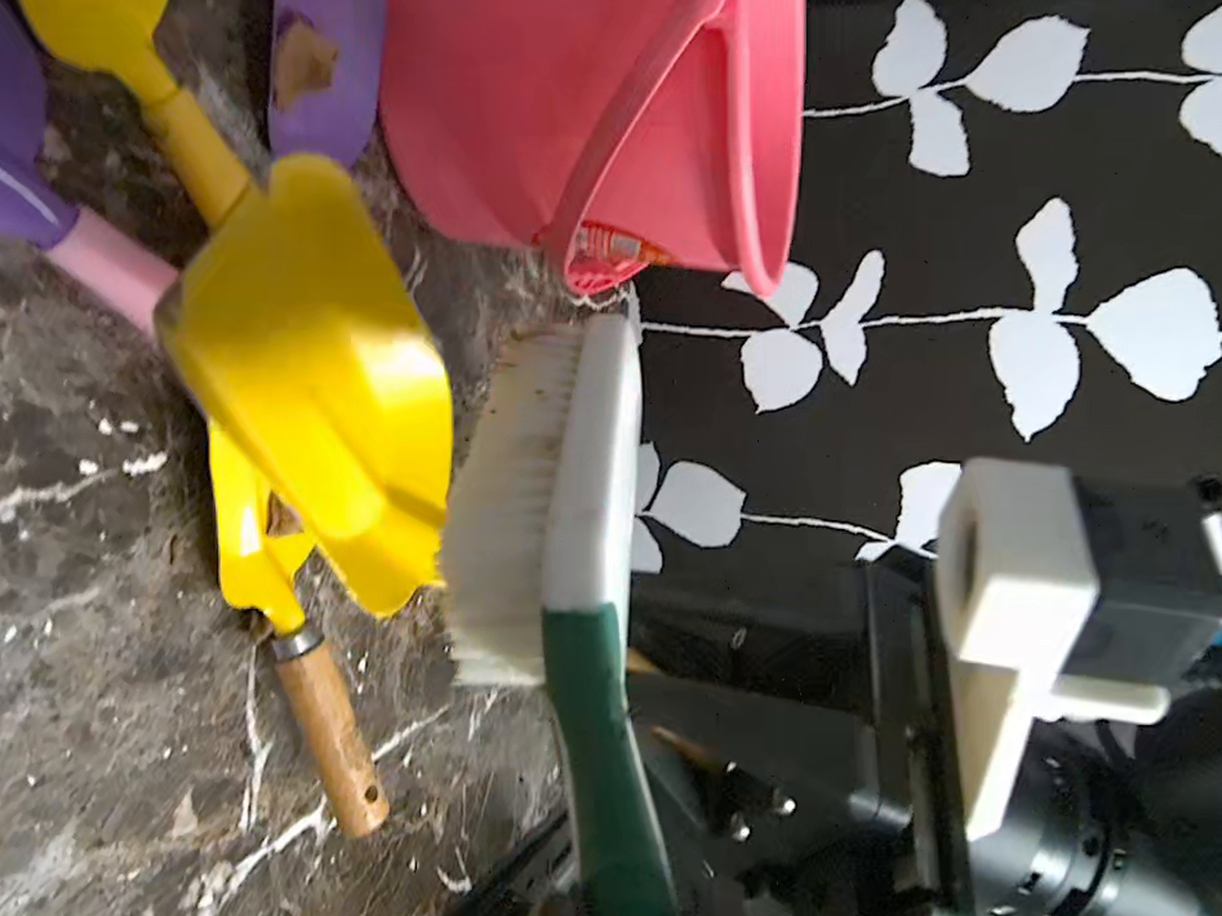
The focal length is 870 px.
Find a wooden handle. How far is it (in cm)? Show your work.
Pixel: (309, 674)
Endpoints: (303, 652), (371, 833)
Size in the image = sqrt((371 - 303)^2 + (833 - 652)^2) = 193 px
Physical size: about 7.8 cm
Distance = focal length * physical size / size in the image = 870 * 7.8 / 193 = 35.2 cm
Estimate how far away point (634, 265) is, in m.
0.462
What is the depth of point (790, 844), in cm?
22.5
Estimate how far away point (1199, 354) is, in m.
0.753
